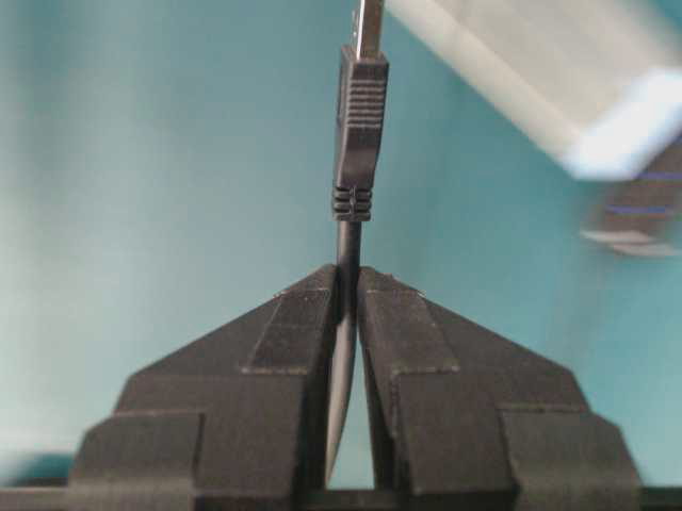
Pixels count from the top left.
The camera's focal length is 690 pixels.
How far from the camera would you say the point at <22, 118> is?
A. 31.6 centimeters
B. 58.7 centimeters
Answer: A
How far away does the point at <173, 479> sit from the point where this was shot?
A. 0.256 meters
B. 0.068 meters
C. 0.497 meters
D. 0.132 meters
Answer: B
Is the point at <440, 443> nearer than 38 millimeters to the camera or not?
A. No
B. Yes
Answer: A
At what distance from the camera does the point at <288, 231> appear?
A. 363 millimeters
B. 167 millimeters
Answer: A
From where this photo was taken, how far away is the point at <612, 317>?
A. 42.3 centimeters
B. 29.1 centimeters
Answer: A
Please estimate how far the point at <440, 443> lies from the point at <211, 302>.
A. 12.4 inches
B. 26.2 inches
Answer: A
